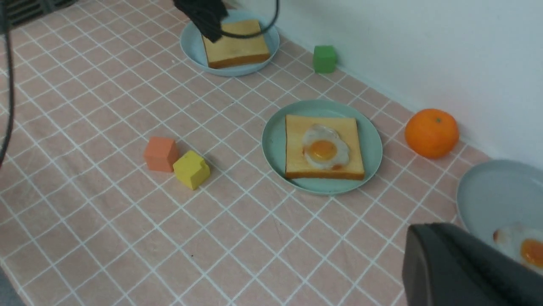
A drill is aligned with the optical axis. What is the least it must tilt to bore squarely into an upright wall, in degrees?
approximately 52°
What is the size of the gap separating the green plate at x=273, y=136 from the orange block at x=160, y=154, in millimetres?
approximately 127 millimeters
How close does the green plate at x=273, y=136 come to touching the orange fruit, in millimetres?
approximately 37 millimeters
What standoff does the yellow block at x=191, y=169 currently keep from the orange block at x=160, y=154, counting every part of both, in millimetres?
approximately 14 millimeters
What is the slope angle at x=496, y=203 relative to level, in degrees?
approximately 1°
